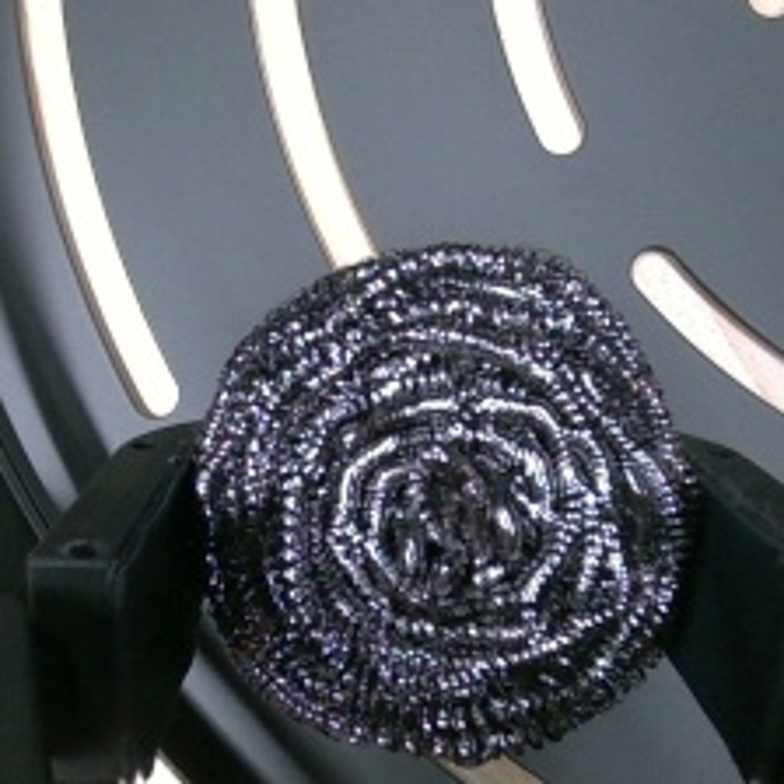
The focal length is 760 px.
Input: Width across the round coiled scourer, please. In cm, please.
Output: About 4.8 centimeters.
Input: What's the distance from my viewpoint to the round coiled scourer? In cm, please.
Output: The round coiled scourer sits about 7.0 centimeters away.
